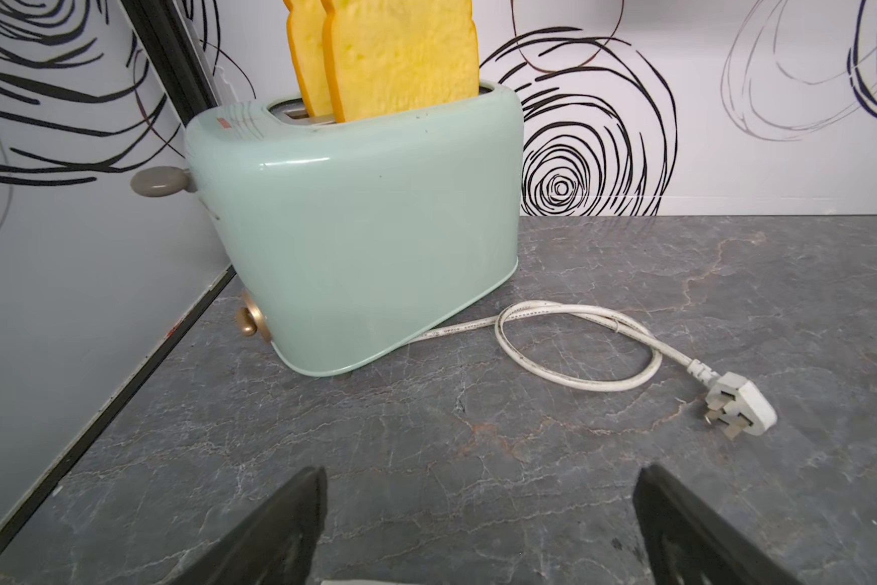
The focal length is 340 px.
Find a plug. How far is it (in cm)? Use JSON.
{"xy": [735, 401], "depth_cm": 22.3}
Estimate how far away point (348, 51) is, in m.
0.188
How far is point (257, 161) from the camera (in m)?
0.164
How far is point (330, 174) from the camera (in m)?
0.177
